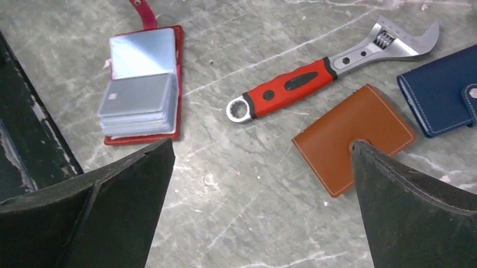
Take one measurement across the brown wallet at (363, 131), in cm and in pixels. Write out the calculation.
Real span ≈ 10.3 cm
Opposite edges: (312, 168), (394, 110)
Span in pixels = sqrt((394 - 312)^2 + (168 - 110)^2) = 100 px
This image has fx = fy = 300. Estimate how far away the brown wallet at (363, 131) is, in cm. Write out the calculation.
Distance from the camera = focal length * real span / span in pixels = 300 * 10.3 / 100 = 30.9 cm
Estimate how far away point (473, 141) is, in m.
0.307
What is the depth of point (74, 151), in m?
0.409
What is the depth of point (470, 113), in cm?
28.9
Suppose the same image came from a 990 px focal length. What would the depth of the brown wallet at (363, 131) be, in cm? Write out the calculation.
Distance from the camera = focal length * real span / span in pixels = 990 * 10.3 / 100 = 102.0 cm
